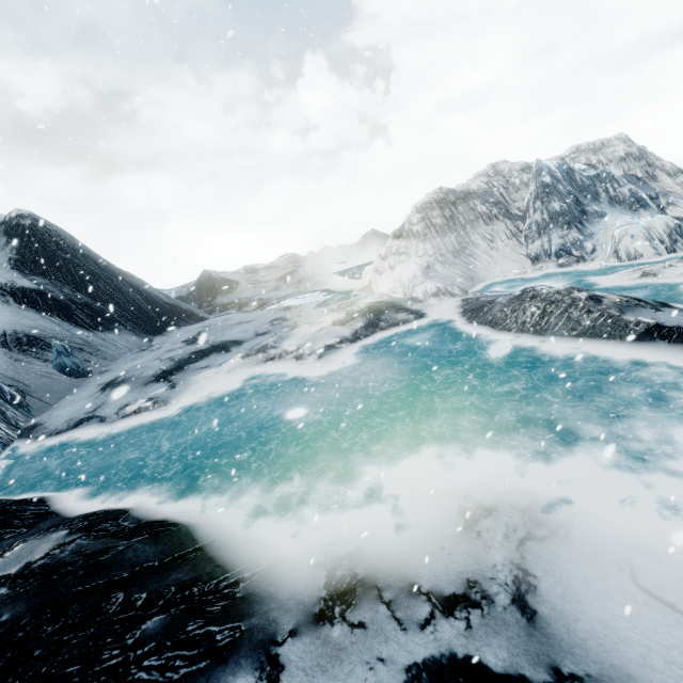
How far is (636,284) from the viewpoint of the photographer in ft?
38.4

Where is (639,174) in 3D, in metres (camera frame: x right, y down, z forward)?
(17.99, -10.07, 20.59)

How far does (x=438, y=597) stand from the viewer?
3654mm

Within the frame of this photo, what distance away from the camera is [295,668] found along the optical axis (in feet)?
10.7

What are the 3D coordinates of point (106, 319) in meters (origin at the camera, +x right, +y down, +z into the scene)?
(-14.90, -1.39, 21.62)

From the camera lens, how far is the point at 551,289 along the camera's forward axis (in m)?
10.4

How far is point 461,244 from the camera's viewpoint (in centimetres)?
1919

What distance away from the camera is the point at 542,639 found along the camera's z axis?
3.11 m

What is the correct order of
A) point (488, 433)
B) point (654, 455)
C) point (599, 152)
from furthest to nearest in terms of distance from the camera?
point (599, 152), point (488, 433), point (654, 455)

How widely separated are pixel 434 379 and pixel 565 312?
13.7ft

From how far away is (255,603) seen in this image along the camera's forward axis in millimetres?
4098

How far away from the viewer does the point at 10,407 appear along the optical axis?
528 inches

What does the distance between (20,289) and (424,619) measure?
2564 cm

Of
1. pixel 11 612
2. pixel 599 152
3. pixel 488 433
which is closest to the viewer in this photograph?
pixel 11 612

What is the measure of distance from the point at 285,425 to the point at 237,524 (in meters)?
3.30

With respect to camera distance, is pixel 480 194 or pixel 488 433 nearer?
pixel 488 433

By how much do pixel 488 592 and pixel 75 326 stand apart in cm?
2376

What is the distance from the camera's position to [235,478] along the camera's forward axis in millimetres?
7188

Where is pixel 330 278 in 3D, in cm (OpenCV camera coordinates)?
(-106, -598, 3219)

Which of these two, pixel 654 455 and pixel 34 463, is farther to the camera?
pixel 34 463

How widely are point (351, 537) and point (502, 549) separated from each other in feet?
6.45

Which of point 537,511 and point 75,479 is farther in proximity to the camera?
point 75,479

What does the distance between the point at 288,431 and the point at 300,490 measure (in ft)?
7.65
